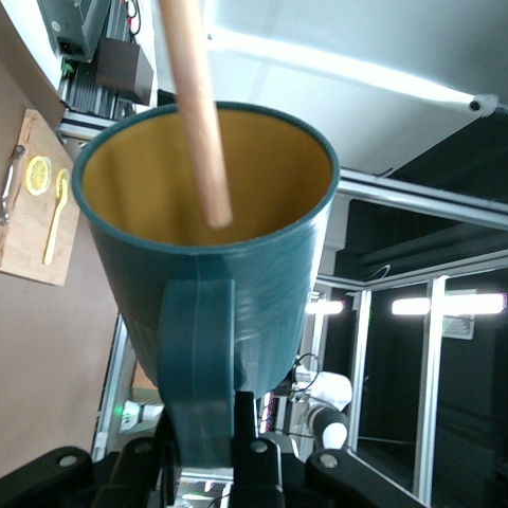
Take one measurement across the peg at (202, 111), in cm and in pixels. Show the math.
Physical size ~ 1.1 cm
Edges: (181, 115), (216, 109)
Apparent size = sqrt((216 - 181)**2 + (115 - 109)**2) = 36 px
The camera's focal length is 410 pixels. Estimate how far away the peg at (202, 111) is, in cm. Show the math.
Distance from the camera = focal length * physical size / apparent size = 410 * 1.1 / 36 = 12.5 cm
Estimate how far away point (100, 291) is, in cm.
141.4
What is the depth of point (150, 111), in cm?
13.9
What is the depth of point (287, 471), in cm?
11.3
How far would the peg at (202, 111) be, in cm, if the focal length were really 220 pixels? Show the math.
Distance from the camera = focal length * physical size / apparent size = 220 * 1.1 / 36 = 6.7 cm
